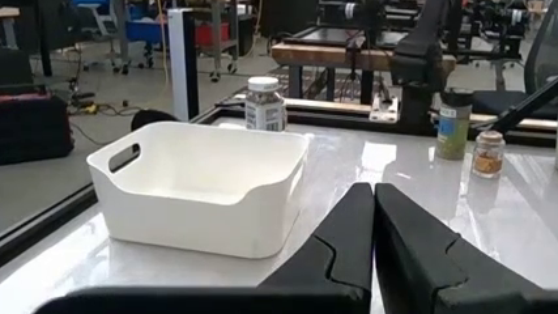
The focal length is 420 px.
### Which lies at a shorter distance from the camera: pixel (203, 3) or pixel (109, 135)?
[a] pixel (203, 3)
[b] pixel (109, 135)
b

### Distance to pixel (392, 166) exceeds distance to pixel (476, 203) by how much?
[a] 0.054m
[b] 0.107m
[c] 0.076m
b

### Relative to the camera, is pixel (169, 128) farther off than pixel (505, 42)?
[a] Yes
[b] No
b

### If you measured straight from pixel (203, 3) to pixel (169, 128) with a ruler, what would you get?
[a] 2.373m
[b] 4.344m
b

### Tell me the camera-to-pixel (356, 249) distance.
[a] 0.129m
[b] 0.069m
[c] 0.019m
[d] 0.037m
b

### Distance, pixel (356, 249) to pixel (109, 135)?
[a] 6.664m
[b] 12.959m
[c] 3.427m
c

